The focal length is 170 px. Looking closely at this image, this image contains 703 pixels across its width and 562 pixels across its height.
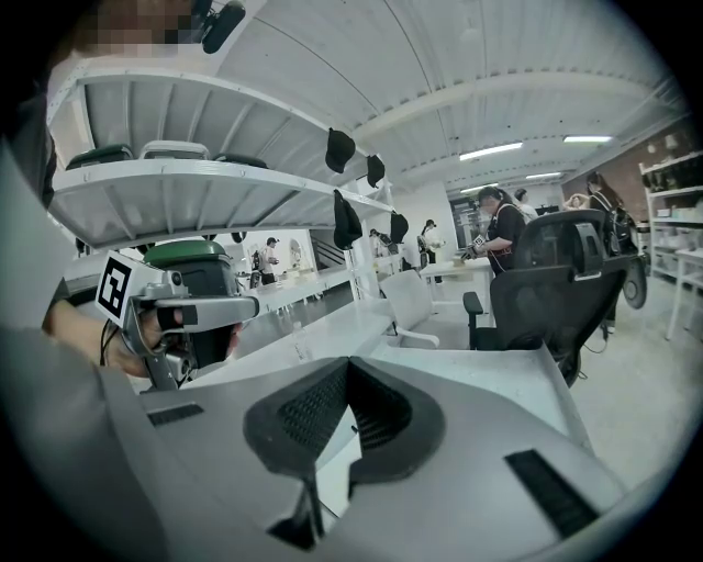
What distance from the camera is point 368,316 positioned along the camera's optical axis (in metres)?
1.23

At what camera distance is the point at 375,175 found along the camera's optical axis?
42.85 inches

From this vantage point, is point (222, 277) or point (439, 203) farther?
point (439, 203)

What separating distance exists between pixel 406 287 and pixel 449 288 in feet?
8.97

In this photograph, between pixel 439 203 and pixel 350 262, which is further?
pixel 439 203

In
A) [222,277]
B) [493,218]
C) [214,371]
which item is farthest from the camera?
[493,218]

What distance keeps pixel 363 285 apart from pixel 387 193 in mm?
981

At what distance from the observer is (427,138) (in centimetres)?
228.4

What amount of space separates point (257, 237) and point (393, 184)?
380.0 cm

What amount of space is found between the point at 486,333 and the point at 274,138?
1710 millimetres

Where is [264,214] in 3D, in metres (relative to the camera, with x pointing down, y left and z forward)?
(-0.365, 0.522, 0.877)

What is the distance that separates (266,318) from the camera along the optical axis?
3395 millimetres

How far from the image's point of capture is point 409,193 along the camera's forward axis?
449.5 centimetres

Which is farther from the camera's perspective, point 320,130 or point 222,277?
point 320,130

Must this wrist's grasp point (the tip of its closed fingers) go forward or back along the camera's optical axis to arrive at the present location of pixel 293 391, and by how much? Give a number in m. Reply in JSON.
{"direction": "back", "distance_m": 0.046}

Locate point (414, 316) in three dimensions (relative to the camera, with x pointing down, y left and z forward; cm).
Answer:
(29.6, -45.3, 115.1)

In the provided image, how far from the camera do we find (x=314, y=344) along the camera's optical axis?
0.92m

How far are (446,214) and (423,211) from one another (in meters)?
0.67

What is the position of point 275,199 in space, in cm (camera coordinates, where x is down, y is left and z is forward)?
(-37.2, 37.3, 71.3)

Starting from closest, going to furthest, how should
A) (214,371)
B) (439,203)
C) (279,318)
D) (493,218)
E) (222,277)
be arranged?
1. (222,277)
2. (214,371)
3. (493,218)
4. (279,318)
5. (439,203)

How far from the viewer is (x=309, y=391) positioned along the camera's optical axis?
65mm

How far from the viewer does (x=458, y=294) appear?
2.84 metres

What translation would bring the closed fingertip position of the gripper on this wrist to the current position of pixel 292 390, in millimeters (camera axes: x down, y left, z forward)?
(-4, 19, -45)

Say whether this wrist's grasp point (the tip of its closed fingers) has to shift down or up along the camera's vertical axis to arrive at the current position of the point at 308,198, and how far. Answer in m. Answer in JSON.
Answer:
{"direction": "up", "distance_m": 0.443}

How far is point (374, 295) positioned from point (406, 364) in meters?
1.28

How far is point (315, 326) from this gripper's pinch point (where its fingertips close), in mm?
1182

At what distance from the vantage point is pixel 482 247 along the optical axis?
3.740ft
